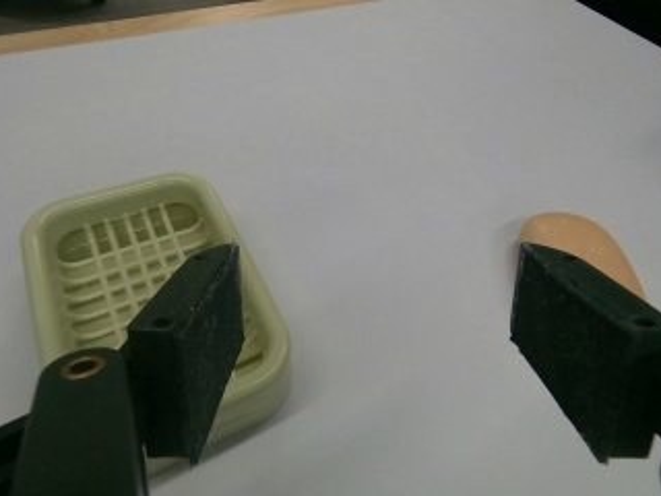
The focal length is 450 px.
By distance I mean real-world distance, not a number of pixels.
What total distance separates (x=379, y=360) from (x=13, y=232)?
0.195 metres

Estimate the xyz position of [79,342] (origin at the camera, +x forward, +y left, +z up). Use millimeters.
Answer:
(179, 101, -38)

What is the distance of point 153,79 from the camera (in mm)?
325

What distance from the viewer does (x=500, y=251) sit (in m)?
0.257

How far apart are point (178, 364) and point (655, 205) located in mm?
338

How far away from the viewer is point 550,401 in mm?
202

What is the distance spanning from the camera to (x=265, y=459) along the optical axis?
0.175m

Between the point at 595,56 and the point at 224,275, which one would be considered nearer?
the point at 224,275

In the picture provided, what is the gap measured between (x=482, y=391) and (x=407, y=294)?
5.8 centimetres

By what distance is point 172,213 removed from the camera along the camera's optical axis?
229 mm

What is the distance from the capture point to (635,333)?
2.64 inches

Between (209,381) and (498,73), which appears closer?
(209,381)

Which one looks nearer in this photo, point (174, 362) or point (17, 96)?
point (174, 362)

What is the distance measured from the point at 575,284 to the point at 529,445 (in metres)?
0.137

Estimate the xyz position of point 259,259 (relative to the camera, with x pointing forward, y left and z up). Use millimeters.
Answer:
(235, 37, -6)

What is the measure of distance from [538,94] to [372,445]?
1.062ft

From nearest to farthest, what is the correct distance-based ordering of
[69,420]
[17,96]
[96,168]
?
[69,420] → [96,168] → [17,96]

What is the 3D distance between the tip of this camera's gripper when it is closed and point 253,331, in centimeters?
8.8

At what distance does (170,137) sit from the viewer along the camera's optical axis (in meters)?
0.287

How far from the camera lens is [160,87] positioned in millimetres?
320

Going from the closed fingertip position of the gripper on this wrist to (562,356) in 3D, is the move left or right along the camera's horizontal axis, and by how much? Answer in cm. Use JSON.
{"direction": "right", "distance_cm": 3.4}

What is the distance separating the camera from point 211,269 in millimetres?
88

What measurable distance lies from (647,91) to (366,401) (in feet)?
1.299

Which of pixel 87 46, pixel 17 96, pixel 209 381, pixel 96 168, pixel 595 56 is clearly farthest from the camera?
pixel 595 56

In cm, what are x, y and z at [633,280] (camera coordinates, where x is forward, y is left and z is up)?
(22.4, -15.2, -1.6)

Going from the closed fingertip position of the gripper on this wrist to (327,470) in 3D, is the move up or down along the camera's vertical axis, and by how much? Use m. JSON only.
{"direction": "down", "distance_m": 0.079}

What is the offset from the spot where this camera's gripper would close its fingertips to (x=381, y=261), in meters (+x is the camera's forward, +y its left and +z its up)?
(0.129, -0.018, 0.000)
